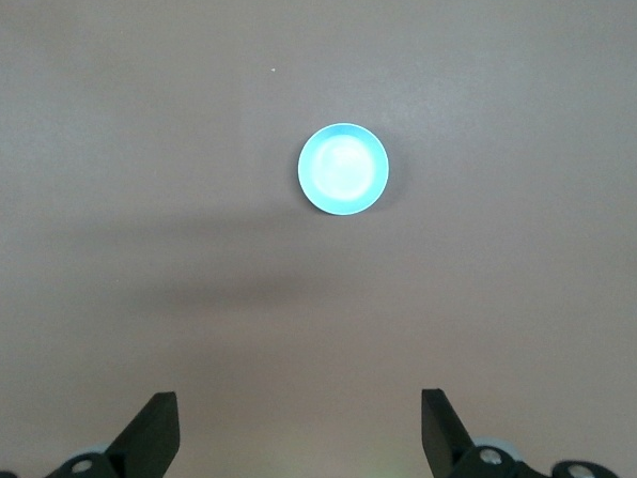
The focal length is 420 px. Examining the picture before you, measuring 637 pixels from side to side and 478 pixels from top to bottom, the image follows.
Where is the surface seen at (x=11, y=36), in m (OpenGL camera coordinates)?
(-0.419, 0.276, -0.575)

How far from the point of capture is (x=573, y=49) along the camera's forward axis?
542 millimetres

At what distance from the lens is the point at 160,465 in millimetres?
131

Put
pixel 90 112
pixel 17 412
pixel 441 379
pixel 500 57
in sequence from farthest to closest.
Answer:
pixel 17 412 → pixel 441 379 → pixel 90 112 → pixel 500 57

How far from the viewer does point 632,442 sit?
0.654 meters

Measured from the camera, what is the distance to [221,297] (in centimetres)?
63.8

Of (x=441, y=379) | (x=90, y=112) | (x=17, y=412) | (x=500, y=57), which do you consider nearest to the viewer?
(x=500, y=57)

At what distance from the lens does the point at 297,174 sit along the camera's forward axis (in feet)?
1.952

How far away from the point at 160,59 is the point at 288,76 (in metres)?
0.176

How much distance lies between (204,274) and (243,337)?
0.116m

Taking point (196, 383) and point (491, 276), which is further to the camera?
point (196, 383)

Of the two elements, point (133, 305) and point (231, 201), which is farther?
point (133, 305)

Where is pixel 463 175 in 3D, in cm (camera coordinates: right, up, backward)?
(20.5, 8.9, -58.3)

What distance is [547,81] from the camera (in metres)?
0.552

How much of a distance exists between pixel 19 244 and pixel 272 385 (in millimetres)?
446

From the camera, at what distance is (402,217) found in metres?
0.600

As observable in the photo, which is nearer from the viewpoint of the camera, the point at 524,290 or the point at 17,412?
the point at 524,290

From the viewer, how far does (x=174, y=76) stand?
0.575 meters

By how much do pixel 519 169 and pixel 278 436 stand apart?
564 millimetres

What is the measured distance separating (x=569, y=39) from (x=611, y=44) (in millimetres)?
57

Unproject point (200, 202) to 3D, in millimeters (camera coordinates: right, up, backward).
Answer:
(-173, 53, -610)

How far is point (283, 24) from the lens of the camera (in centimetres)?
55.4

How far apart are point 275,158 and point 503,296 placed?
39.7 centimetres
